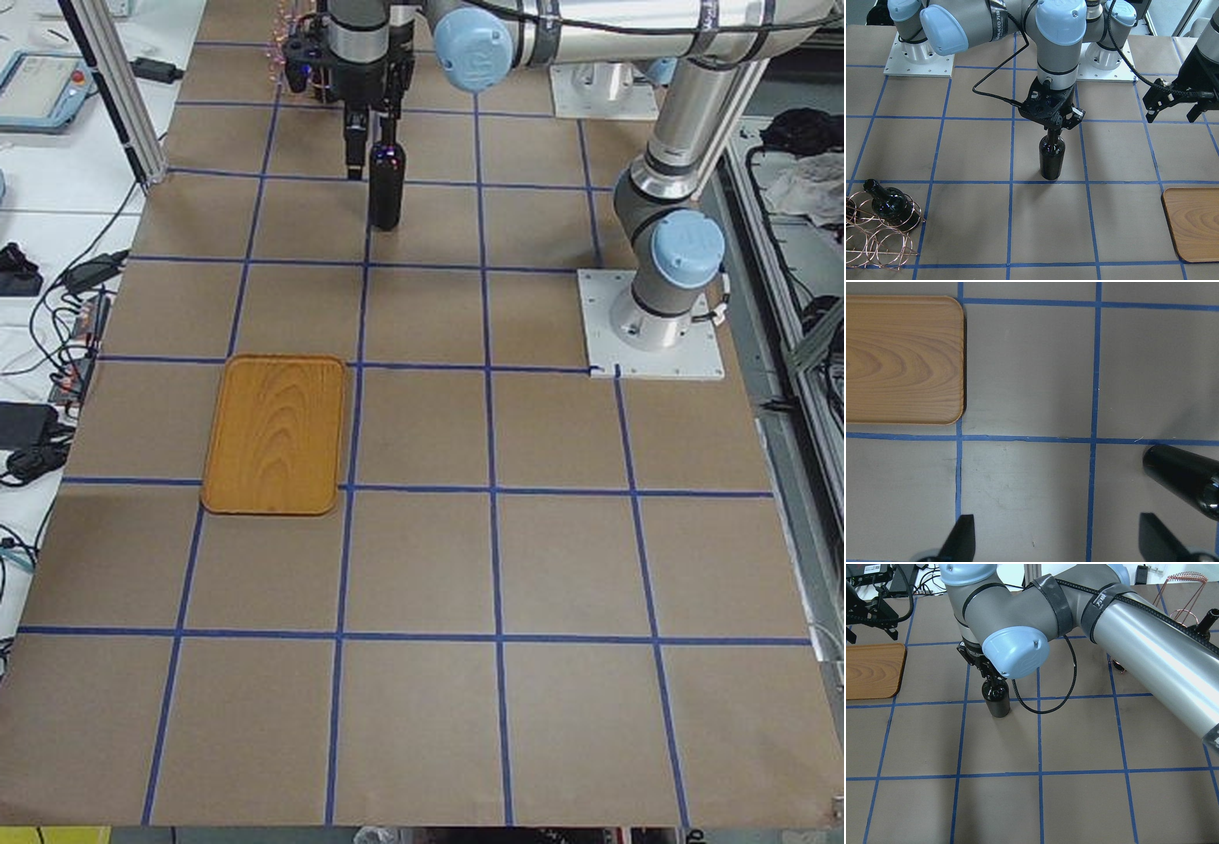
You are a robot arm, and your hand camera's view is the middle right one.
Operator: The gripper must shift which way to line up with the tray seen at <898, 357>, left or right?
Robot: Left.
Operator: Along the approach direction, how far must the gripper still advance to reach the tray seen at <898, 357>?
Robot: Approximately 0.329 metres.
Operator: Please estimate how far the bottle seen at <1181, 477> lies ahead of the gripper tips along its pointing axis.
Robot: Approximately 0.196 metres.
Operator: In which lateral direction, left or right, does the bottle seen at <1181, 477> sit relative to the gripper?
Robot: Right.
